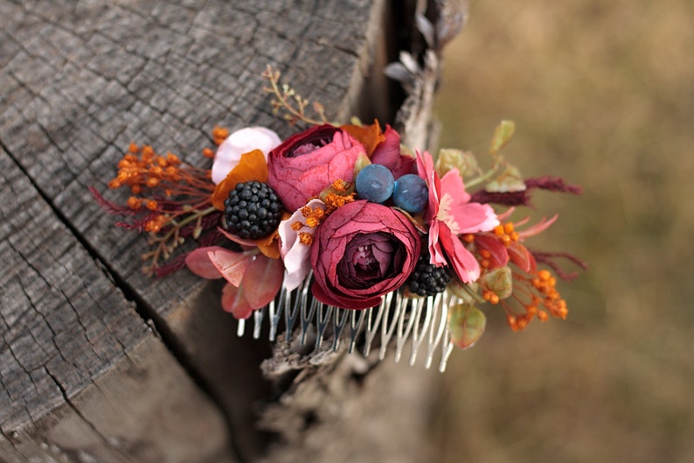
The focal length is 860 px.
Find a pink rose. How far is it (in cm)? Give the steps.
Location: (362, 255)
Edge pixels: (315, 297), (405, 216)
Size in pixels = √((405 - 315)² + (297 - 216)²) = 121 px
Physical size ≈ 3.6 cm
Distance from the camera = focal length · physical size / size in pixels = 860 · 3.6 / 121 = 25.6 cm
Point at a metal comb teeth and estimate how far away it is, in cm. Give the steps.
Location: (363, 325)
Edge pixels: (240, 319), (448, 332)
Size in pixels = √((448 - 240)² + (332 - 319)²) = 208 px
Physical size ≈ 7.1 cm
Distance from the camera = focal length · physical size / size in pixels = 860 · 7.1 / 208 = 29.4 cm
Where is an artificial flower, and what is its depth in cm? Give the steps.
Location: (452, 218)
Edge pixels: (426, 151), (469, 281)
Size in pixels = √((469 - 426)² + (281 - 151)²) = 137 px
Physical size ≈ 4.3 cm
Distance from the camera = focal length · physical size / size in pixels = 860 · 4.3 / 137 = 27.0 cm
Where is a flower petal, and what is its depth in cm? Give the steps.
Location: (296, 247)
Edge pixels: (290, 290), (308, 201)
Size in pixels = √((308 - 290)² + (290 - 201)²) = 91 px
Physical size ≈ 2.8 cm
Distance from the camera = focal length · physical size / size in pixels = 860 · 2.8 / 91 = 26.5 cm
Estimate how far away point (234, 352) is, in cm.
32.2
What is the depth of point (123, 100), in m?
0.308
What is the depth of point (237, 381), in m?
0.339
